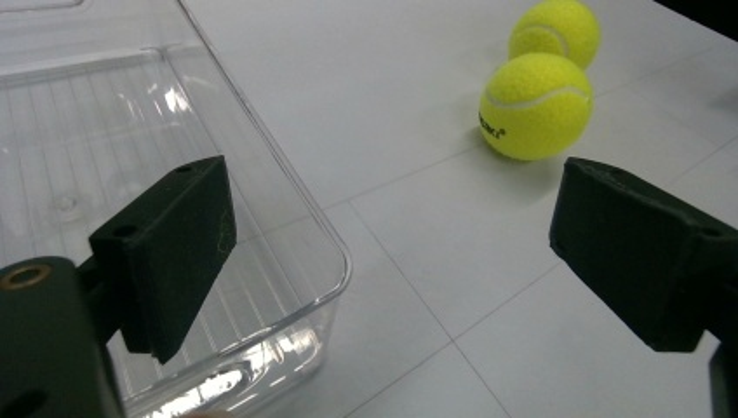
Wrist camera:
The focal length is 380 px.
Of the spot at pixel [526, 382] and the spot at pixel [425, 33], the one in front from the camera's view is the spot at pixel [526, 382].
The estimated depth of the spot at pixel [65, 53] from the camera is 252 mm.
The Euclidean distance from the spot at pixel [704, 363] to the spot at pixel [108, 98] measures 359 mm.
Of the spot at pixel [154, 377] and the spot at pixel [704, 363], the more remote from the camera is the spot at pixel [704, 363].
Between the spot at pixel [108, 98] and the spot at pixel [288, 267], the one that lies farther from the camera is the spot at pixel [108, 98].
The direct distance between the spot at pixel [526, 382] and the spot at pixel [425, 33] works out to 299 mm.
